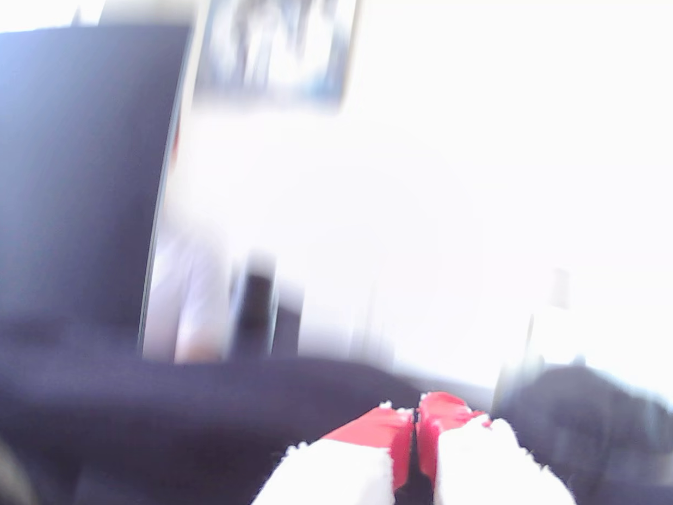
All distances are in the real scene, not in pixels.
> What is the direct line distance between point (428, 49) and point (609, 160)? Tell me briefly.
approx 0.362 m
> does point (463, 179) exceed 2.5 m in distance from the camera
no
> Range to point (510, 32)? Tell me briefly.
The depth is 1.071 m.
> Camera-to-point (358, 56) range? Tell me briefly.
1.070 m.
